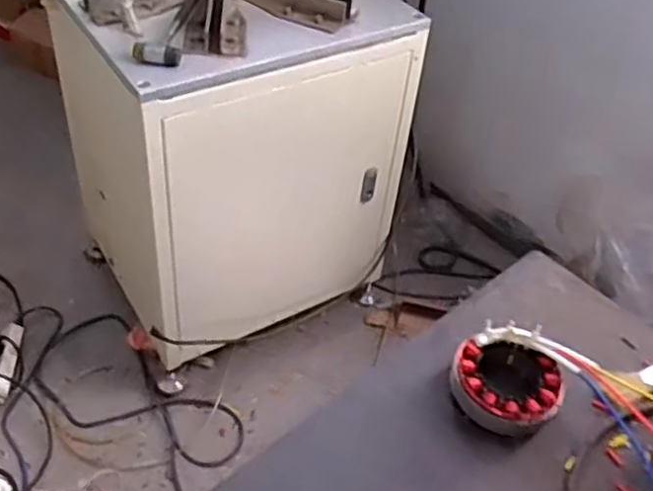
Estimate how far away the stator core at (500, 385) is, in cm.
59.1
